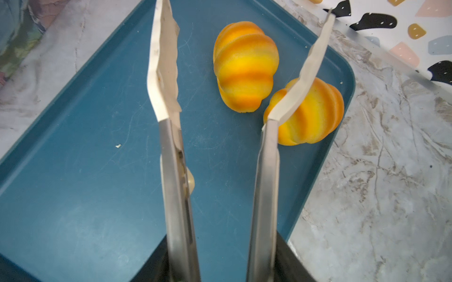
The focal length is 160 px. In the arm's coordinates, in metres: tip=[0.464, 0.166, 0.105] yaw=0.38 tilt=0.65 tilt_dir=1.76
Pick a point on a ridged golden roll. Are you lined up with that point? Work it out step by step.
Ridged golden roll: pixel (245, 50)
Where the gripper would land if lowered vertically: (210, 203)
Gap right in the picture ≈ 0.027 m
Gap up in the picture ≈ 0.131 m
Picture right, in the arm's axes = (cos(yaw), sin(yaw)) = (cos(0.38), sin(0.38)) = (0.929, 0.371)
Picture up, in the arm's axes = (-sin(yaw), cos(yaw)) = (-0.371, 0.929)
Move = gap right × picture right + gap up × picture up = 0.027 × (0.929, 0.371) + 0.131 × (-0.371, 0.929) = (-0.024, 0.132) m
New position = tip + move = (0.464, 0.166) + (-0.024, 0.132) = (0.440, 0.298) m
Length of the move = √((-0.024)² + 0.132²) = 0.134 m
Lined up (within 0.02 m)? 0.134 ≥ 0.02, so no
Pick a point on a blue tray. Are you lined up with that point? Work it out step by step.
Blue tray: pixel (82, 215)
Where the gripper would land if lowered vertically: (210, 203)
Gap right in the picture ≈ -0.121 m
Gap up in the picture ≈ -0.007 m
Picture right, in the arm's axes = (cos(yaw), sin(yaw)) = (cos(0.38), sin(0.38)) = (0.929, 0.371)
Picture up, in the arm's axes = (-sin(yaw), cos(yaw)) = (-0.371, 0.929)
Move = gap right × picture right + gap up × picture up = -0.121 × (0.929, 0.371) + (-0.007) × (-0.371, 0.929) = (-0.110, -0.051) m
New position = tip + move = (0.464, 0.166) + (-0.110, -0.051) = (0.354, 0.115) m
Length of the move = √((-0.110)² + (-0.051)²) = 0.121 m
Lined up (within 0.02 m)? 0.121 ≥ 0.02, so no
